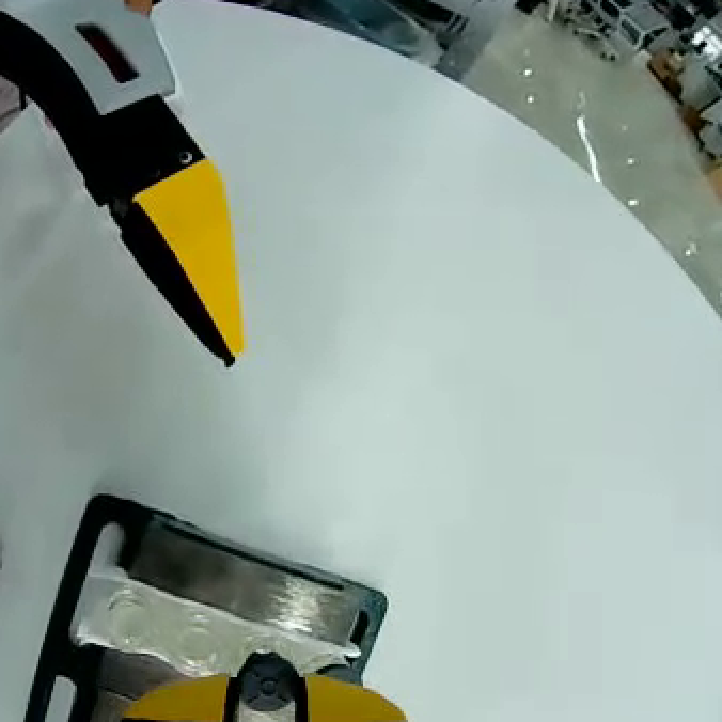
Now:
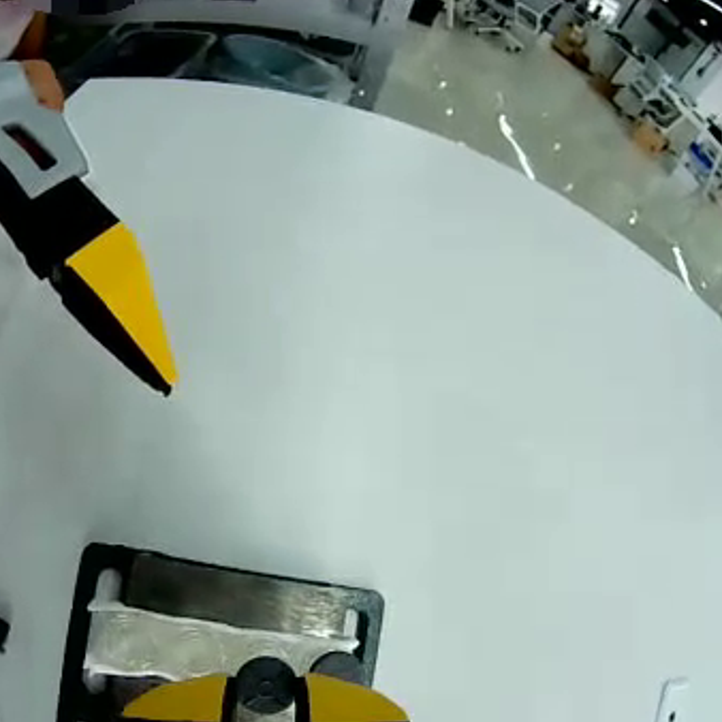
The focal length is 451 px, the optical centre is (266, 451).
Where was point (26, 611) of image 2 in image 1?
[19, 554]
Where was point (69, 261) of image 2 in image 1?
[138, 197]
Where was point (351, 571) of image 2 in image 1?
[359, 565]
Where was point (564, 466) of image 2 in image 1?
[585, 500]
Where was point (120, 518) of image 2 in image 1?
[134, 471]
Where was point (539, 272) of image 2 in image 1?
[603, 295]
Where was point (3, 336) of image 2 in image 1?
[35, 254]
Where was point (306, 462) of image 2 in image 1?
[337, 446]
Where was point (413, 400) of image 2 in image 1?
[456, 402]
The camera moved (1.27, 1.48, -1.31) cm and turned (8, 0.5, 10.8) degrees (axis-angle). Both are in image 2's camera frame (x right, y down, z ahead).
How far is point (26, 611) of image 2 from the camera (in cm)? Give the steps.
Same point in image 1: (19, 554)
Lens distortion: too large to triangulate
Estimated depth ~ 17.5 cm
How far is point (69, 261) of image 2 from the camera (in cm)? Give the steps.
Same point in image 1: (138, 197)
Lens distortion: too large to triangulate
Estimated depth ~ 10.4 cm
